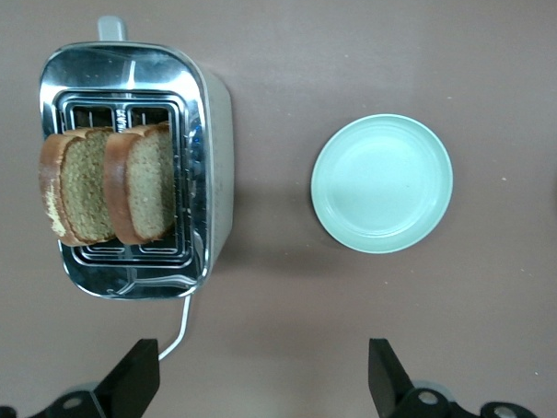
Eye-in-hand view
Compare the depth of pixel (97, 106) and pixel (24, 285). Which is farther?
a) pixel (24, 285)
b) pixel (97, 106)

a

Pixel (280, 324) is how far from the camera?
a) 327 millimeters
b) 577 millimeters
c) 1020 millimeters
d) 185 millimeters

b

From pixel (97, 106), how far is pixel (221, 55)?
a) 215 millimeters
b) 697 millimeters
c) 1256 millimeters
d) 387 millimeters

a

